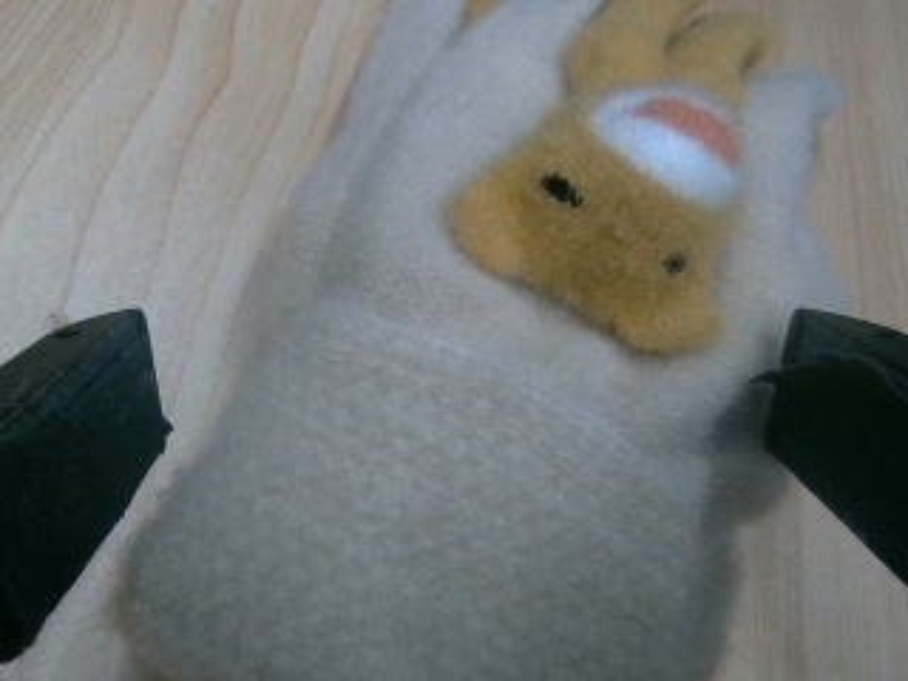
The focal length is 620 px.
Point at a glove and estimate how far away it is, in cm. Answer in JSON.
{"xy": [466, 492], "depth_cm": 7.2}
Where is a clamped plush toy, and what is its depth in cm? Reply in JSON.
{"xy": [594, 219], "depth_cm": 8.0}
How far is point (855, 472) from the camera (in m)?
0.071
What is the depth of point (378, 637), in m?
0.066
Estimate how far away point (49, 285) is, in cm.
12.0
